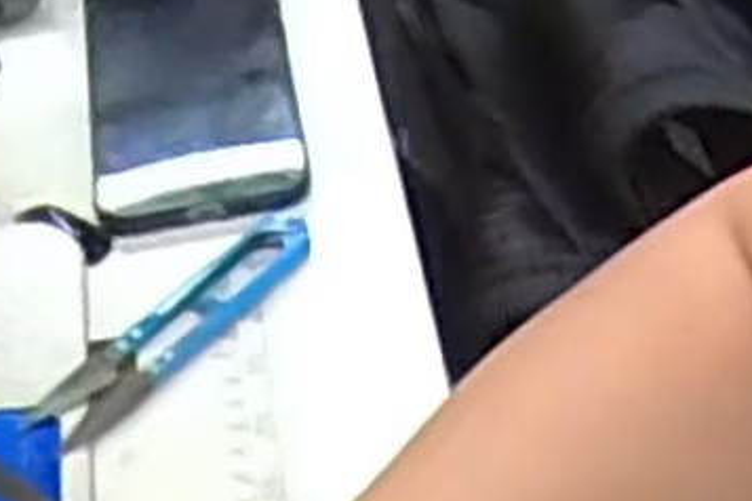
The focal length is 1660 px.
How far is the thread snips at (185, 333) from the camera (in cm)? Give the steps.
Opposite edges: (38, 423), (293, 214)
Actual size ≈ 11.4 cm
Size in the image = √((293 - 38)² + (423 - 214)²) = 330 px
Depth = focal length × actual size / size in the image = 1660 × 11.4 / 330 = 57.3 cm
